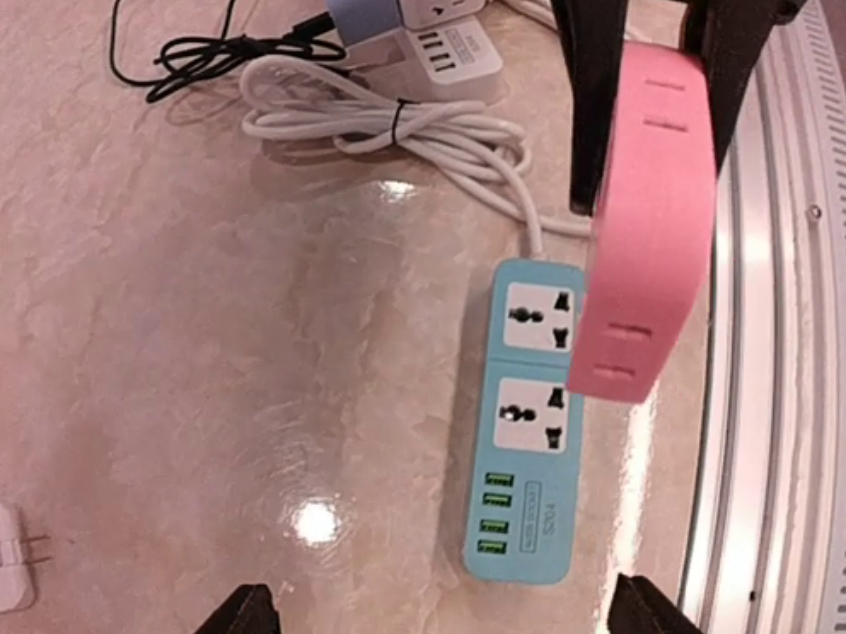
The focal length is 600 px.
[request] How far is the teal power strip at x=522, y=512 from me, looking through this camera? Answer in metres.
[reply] About 0.261 metres
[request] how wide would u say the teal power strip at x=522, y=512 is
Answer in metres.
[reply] About 0.047 metres
